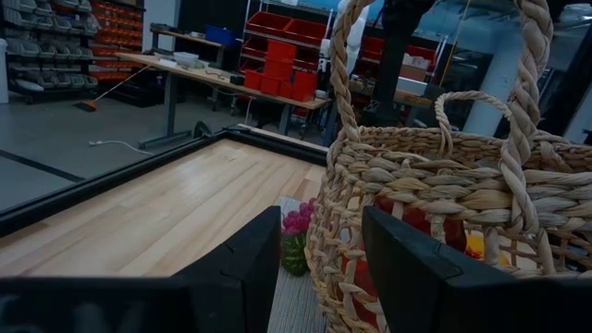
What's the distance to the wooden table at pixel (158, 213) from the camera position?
~0.43 metres
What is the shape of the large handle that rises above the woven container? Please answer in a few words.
A tall, curved arch
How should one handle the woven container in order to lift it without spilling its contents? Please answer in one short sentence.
Grasp it securely by its tall handle and lift it slowly while keeping it level.
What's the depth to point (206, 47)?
~4.22 metres
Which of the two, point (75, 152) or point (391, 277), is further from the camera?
point (75, 152)
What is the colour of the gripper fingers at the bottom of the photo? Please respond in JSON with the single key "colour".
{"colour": "black"}
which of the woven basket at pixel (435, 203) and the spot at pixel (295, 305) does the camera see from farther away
the spot at pixel (295, 305)
